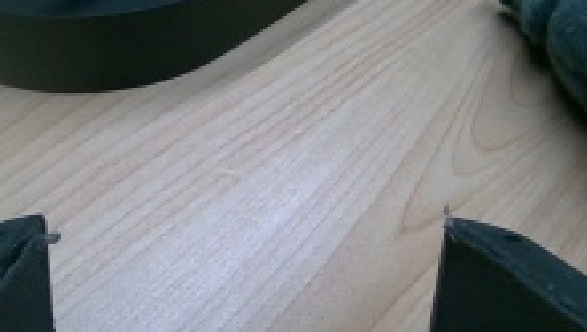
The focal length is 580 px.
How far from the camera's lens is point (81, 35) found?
0.602ft

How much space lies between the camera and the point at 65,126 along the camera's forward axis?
186 millimetres

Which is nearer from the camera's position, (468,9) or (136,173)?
(136,173)

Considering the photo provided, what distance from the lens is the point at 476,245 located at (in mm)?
92

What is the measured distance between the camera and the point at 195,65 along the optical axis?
21.2cm

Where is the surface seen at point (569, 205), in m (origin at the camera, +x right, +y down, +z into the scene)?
(0.081, 0.013, 0.189)

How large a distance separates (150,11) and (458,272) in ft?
0.444

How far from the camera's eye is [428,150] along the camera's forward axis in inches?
7.83

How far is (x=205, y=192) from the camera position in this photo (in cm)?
17.4

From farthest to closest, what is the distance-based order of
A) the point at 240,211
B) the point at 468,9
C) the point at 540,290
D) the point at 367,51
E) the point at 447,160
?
the point at 468,9 > the point at 367,51 > the point at 447,160 > the point at 240,211 > the point at 540,290

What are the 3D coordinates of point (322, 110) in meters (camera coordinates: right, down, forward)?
(0.009, -0.019, 0.206)

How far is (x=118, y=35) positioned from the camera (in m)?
0.188

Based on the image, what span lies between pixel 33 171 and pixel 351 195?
9.9 centimetres

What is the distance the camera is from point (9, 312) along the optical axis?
7.3cm

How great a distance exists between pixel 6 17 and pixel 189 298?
0.361 feet

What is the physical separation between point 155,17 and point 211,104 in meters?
0.035

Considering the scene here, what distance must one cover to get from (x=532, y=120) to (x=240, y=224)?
110 mm

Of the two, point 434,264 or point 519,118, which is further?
point 519,118

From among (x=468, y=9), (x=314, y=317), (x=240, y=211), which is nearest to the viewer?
(x=314, y=317)

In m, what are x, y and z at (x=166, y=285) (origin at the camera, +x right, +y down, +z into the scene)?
(-0.034, 0.032, 0.150)

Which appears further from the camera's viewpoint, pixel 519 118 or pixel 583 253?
pixel 519 118

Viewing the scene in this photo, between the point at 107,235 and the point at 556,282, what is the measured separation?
117 millimetres

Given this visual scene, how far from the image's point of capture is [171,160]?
18.1cm
